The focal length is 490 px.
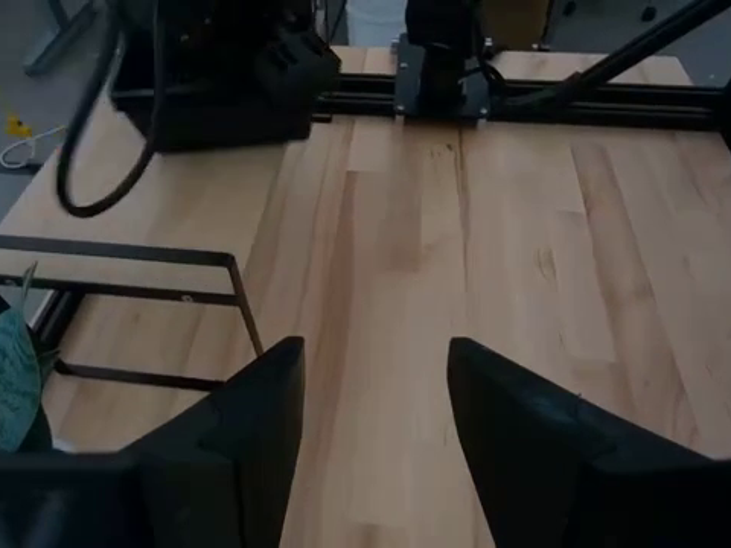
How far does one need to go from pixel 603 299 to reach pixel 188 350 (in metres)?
0.407

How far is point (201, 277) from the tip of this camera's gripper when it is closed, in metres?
0.239

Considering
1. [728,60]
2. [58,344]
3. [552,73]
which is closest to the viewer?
[58,344]

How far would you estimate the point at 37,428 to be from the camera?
0.243 metres

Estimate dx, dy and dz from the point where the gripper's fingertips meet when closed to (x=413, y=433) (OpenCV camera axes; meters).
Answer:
(0.035, 0.112, 0.301)

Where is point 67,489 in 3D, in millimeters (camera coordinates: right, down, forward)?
(-21, 15, 33)

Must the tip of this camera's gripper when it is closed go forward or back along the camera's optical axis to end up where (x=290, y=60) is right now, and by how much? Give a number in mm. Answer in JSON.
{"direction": "forward", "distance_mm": 202}

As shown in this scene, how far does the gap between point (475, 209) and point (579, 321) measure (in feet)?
0.559

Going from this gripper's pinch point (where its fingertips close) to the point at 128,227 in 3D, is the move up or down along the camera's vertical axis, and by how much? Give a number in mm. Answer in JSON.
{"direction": "up", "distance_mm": 53}

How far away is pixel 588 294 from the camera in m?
0.502

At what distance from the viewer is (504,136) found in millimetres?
655

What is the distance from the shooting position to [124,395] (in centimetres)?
42.7

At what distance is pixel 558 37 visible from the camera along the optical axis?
8.089 feet

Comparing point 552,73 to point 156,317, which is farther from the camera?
point 552,73

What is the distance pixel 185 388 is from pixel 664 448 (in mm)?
426

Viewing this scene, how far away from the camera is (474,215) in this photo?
22.30 inches

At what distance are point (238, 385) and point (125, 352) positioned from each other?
0.433 m

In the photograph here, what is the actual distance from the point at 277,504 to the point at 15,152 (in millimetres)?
2377

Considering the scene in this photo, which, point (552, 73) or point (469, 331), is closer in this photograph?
point (469, 331)

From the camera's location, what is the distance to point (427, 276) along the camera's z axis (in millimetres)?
513

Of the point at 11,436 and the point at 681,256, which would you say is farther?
the point at 681,256

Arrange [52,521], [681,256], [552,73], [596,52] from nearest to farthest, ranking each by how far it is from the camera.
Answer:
[52,521]
[681,256]
[552,73]
[596,52]

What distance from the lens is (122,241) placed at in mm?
338

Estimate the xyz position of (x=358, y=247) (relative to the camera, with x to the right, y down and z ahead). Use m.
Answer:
(-0.008, -0.029, 0.536)

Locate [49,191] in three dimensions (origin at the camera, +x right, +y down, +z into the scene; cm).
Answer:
(-24.4, -6.4, 36.7)

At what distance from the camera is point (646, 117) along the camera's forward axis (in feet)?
2.179

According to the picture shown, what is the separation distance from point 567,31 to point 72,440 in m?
2.800
